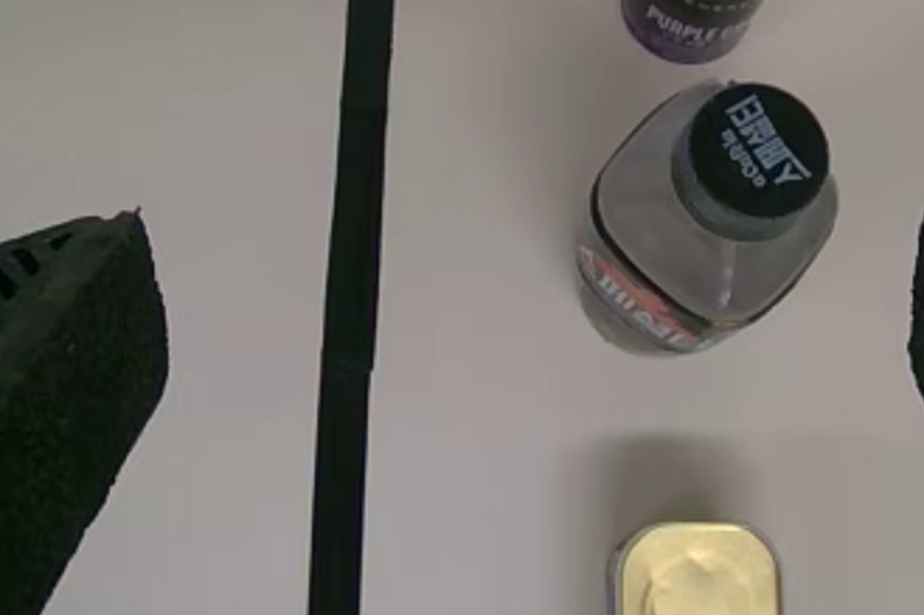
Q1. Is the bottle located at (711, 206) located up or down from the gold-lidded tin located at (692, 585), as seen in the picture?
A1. up

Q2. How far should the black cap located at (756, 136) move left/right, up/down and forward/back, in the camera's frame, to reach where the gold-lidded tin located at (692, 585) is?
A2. left by 0.012 m, down by 0.147 m and forward by 0.077 m

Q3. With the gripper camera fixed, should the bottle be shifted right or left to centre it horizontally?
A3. left

